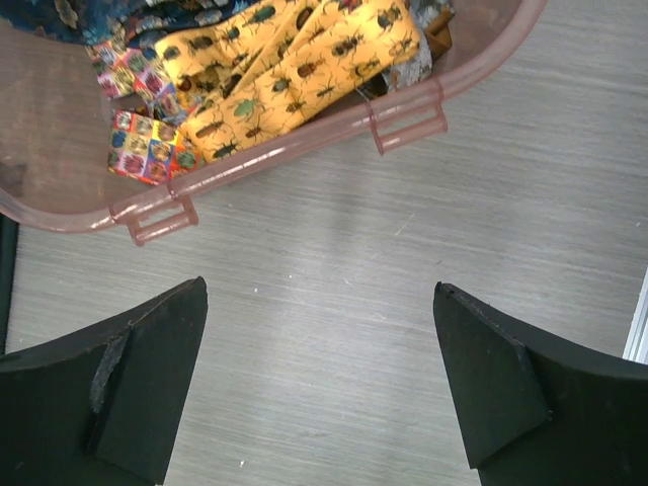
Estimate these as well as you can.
How far is the yellow fabric seen at (372, 37) in front of your fingers, counting only the direction they point in cm? Return JSON.
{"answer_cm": 22.4}
how far sideways is the yellow fabric seen at (372, 37) from the tool tip
[cm] Return JSON. Use signs: + is right.
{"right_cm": 3.6}
